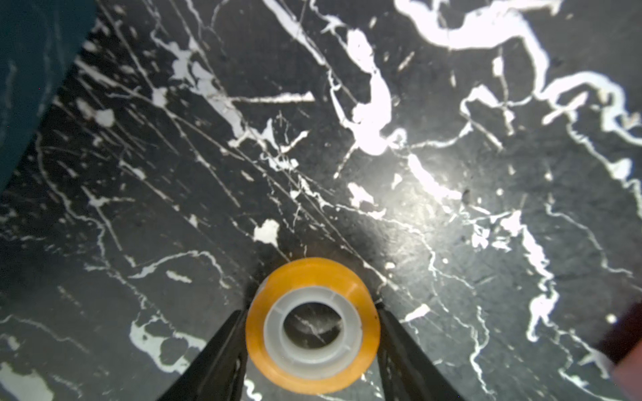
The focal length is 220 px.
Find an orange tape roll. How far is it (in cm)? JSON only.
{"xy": [319, 371], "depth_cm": 8.4}
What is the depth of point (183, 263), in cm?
9.4
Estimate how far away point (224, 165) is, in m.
0.086
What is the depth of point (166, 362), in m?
0.104
